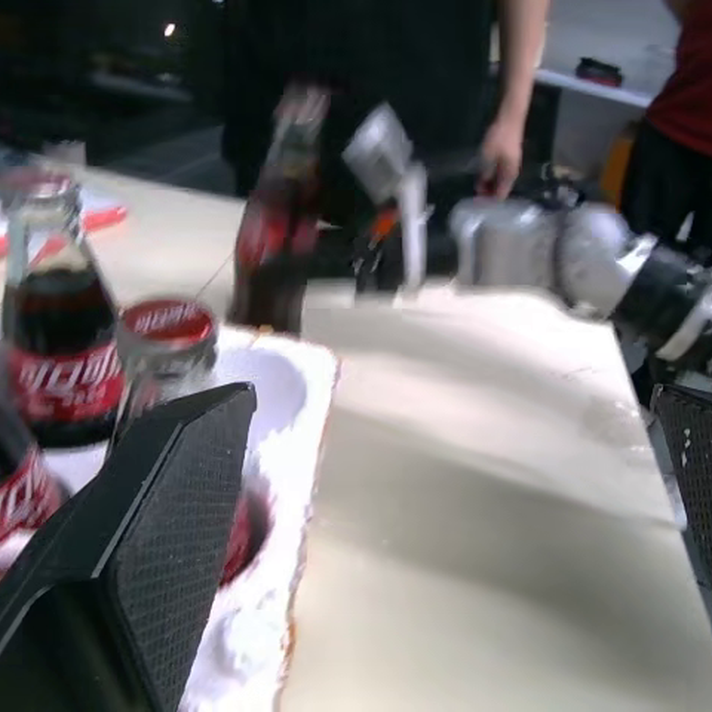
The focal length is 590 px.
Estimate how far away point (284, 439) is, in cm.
26.4
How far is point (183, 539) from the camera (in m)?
0.072
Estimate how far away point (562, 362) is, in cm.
54.3
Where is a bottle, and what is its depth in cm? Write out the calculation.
Pixel: (64, 371)
Endpoints: (39, 171), (74, 445)
Size in the image = √((74 − 39)² + (445 − 171)²) = 276 px
Actual size ≈ 12.4 cm
Distance from the camera = focal length × actual size / size in the image = 590 × 12.4 / 276 = 26.5 cm
